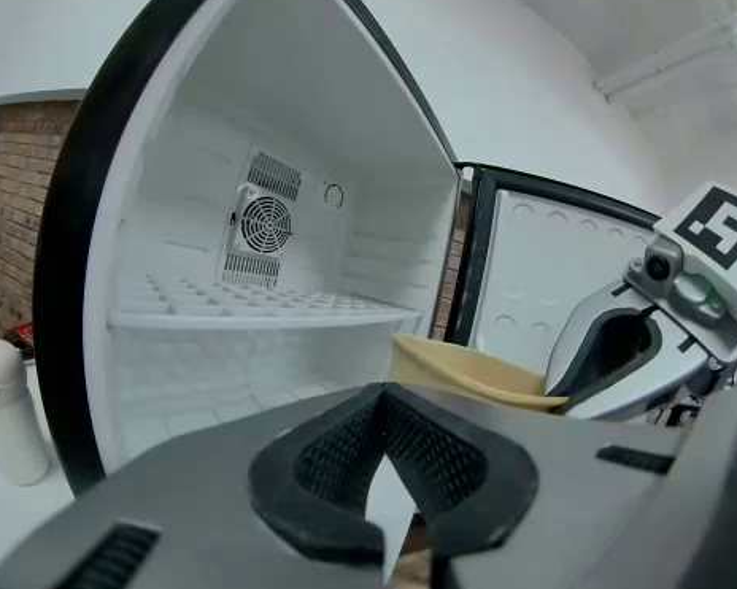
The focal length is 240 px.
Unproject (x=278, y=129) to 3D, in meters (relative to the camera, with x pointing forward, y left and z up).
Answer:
(0.284, 0.133, 0.234)

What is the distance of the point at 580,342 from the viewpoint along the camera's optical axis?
0.13 m

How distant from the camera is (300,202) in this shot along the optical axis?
36.2 centimetres

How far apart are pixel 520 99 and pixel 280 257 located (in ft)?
3.63

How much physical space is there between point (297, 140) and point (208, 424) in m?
0.40

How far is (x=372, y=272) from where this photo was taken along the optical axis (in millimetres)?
430

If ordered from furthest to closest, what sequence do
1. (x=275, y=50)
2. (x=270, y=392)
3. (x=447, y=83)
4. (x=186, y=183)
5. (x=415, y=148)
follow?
(x=447, y=83)
(x=270, y=392)
(x=415, y=148)
(x=186, y=183)
(x=275, y=50)

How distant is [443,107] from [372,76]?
29.35 inches

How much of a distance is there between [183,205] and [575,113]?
1.37 meters

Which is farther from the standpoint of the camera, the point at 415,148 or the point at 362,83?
the point at 415,148

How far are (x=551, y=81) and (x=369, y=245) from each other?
3.966ft

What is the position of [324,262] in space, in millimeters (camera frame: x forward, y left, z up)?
(435, 81, 58)

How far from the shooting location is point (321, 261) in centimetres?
42.8

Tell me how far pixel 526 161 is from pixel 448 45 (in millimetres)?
571

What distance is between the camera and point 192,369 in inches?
11.19

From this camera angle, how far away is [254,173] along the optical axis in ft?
0.94

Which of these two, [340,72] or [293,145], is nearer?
[340,72]

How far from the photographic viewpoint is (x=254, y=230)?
308 mm

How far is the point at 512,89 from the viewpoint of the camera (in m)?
0.67

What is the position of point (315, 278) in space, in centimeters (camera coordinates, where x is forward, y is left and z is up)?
(42.7, 9.6, 2.8)

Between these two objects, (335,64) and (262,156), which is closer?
(335,64)

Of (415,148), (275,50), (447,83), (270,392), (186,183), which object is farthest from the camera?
(447,83)

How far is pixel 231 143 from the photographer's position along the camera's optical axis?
24.5 cm
